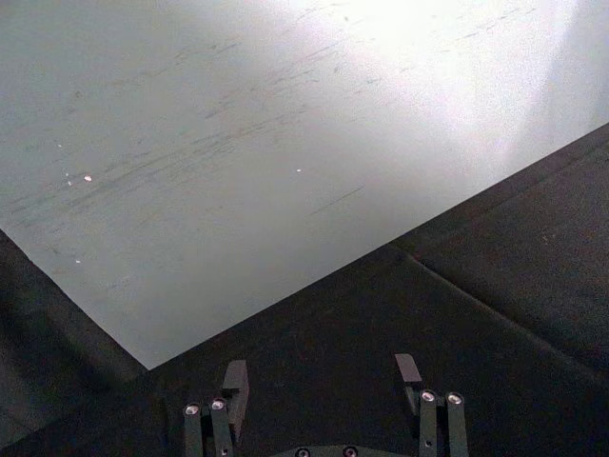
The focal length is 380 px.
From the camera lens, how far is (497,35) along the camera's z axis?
2.411 feet

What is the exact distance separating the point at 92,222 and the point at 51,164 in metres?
0.104

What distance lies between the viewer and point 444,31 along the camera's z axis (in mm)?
695

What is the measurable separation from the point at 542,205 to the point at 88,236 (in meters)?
0.642

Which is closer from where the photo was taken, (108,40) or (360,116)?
(108,40)

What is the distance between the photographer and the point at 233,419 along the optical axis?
0.507 feet

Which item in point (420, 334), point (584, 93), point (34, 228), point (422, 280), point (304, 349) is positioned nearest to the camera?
point (420, 334)

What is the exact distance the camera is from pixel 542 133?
2.805 ft

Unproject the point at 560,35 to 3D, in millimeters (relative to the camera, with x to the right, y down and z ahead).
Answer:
(539, -396, 786)

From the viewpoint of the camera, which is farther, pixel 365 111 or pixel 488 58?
pixel 488 58

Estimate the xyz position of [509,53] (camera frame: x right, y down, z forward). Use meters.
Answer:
(0.415, -0.345, 0.757)

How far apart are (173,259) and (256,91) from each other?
32.2 centimetres

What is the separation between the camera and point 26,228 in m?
0.572

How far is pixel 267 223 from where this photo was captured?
2.284ft

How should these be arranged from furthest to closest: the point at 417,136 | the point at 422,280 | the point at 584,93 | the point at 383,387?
the point at 584,93 > the point at 417,136 > the point at 422,280 > the point at 383,387

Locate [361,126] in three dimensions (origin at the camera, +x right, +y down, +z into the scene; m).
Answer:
(0.102, -0.180, 0.697)

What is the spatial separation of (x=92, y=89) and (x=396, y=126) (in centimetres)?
51.8

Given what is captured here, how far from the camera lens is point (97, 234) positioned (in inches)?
23.91

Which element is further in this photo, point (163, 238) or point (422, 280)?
point (163, 238)

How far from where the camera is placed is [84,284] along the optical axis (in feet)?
2.053

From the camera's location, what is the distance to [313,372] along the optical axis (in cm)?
31.6

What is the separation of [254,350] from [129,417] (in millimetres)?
129

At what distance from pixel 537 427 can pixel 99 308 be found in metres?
0.654
